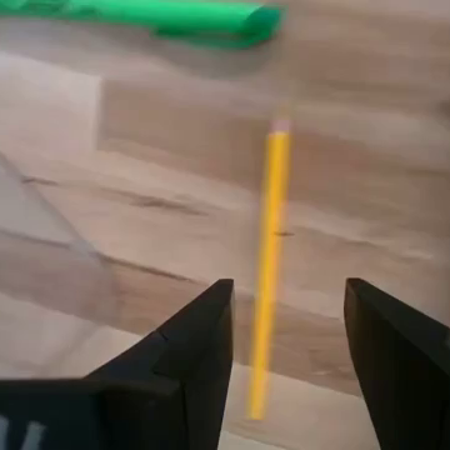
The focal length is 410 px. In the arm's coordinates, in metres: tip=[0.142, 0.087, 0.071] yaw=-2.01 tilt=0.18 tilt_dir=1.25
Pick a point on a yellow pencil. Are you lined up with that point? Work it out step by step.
Yellow pencil: at (278, 154)
Going straight down, the gripper lands at: (313, 195)
Gap right in the image ≈ -0.017 m
Gap up in the image ≈ 0.018 m
Image right, in the arm's axes = (cos(yaw), sin(yaw)) = (cos(-2.01), sin(-2.01)) = (-0.425, -0.905)
Image up, in the arm's axes = (-sin(yaw), cos(yaw)) = (0.905, -0.425)
Move = gap right × image right + gap up × image up = -0.017 × (-0.425, -0.905) + 0.018 × (0.905, -0.425) = (0.024, 0.008) m
Goal = tip + move = (0.142, 0.087) + (0.024, 0.008) = (0.166, 0.095) m
Length of the move = √(0.024² + 0.008²) = 0.025 m
Lined up (within 0.02 m)? 0.025 ≥ 0.02, so no
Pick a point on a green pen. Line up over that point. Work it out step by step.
Green pen: at (228, 24)
Going straight down, the gripper lands at: (313, 195)
Gap right in the image ≈ -0.038 m
Gap up in the image ≈ 0.073 m
Image right, in the arm's axes = (cos(yaw), sin(yaw)) = (cos(-2.01), sin(-2.01)) = (-0.425, -0.905)
Image up, in the arm's axes = (-sin(yaw), cos(yaw)) = (0.905, -0.425)
Move = gap right × image right + gap up × image up = -0.038 × (-0.425, -0.905) + 0.073 × (0.905, -0.425) = (0.082, 0.003) m
Goal = tip + move = (0.142, 0.087) + (0.082, 0.003) = (0.224, 0.090) m
Length of the move = √(0.082² + 0.003²) = 0.082 m
Lined up before the move (within 0.02 m)? 0.082 ≥ 0.02, so no
